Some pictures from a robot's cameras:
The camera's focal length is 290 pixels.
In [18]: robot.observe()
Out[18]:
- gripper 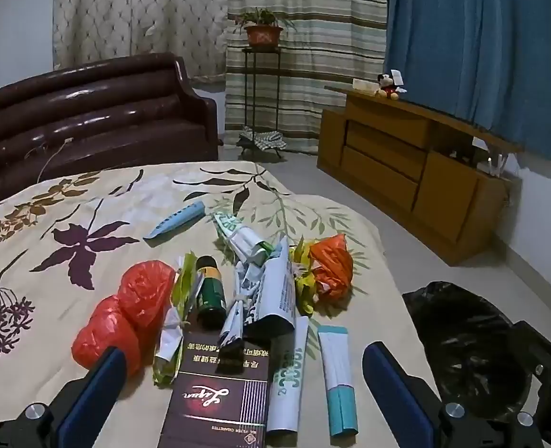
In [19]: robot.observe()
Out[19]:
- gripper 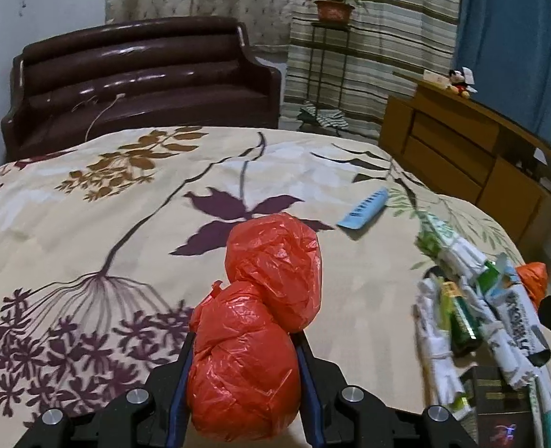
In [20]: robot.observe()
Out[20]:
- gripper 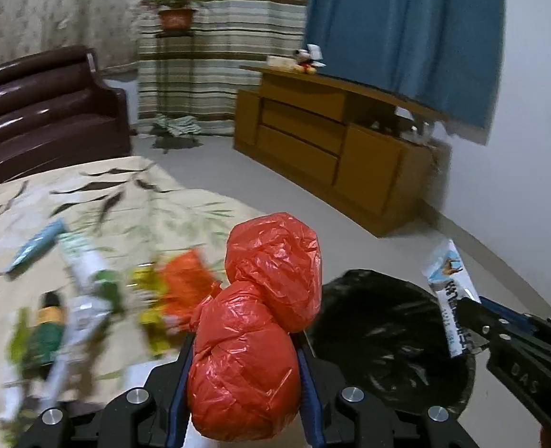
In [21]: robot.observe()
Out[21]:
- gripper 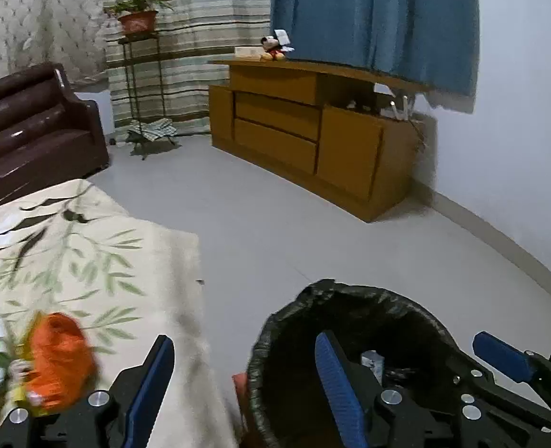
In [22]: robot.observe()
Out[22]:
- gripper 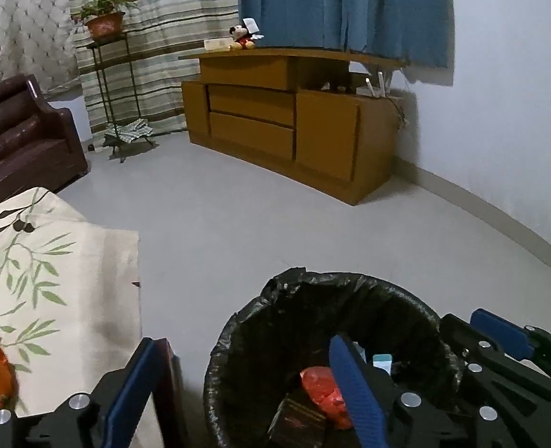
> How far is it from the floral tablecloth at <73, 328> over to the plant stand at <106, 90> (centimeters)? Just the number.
235.7
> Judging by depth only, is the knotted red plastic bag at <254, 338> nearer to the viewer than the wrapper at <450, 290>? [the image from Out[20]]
Yes.
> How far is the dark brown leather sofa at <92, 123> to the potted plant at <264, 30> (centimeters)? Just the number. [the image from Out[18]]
146.7
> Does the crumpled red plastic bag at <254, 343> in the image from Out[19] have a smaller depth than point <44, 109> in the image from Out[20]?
Yes.
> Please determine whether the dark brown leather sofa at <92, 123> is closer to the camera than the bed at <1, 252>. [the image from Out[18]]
No.
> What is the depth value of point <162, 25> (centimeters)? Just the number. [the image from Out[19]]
179.6
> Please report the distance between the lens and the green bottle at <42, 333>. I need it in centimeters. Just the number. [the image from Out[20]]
13.3
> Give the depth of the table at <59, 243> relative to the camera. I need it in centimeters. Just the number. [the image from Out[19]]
19.4
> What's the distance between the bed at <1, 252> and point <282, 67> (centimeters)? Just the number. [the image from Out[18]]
248.7
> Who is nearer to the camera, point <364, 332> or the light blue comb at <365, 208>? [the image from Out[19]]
point <364, 332>
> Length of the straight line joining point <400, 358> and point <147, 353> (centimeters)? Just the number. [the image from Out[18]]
18.6
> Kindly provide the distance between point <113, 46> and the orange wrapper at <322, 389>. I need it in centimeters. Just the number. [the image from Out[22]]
241.2
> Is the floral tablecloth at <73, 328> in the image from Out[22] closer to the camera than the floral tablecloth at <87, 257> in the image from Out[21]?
Yes.
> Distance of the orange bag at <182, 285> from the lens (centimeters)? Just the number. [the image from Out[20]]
17.4
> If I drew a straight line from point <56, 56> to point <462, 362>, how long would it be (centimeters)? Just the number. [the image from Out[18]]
315.6
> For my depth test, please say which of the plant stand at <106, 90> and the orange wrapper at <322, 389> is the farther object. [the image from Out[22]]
plant stand
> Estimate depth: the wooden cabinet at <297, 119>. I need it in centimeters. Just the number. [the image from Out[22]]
133.1
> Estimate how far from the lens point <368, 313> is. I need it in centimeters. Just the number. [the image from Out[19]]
18.0
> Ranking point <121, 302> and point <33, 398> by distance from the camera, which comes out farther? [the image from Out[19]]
point <121, 302>
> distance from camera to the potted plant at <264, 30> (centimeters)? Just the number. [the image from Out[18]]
185.8
